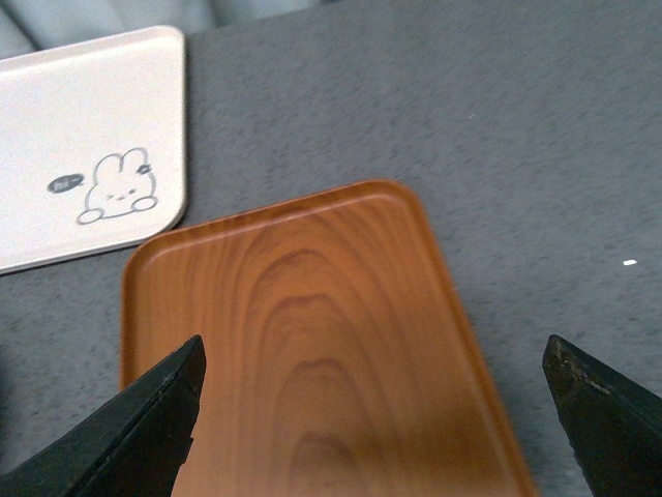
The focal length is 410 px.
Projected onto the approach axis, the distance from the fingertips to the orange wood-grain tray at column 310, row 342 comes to 12.1 cm.
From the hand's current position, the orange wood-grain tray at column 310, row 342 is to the left.
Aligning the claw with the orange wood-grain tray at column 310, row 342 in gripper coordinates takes 2.1 cm to the left and 10.9 cm down.
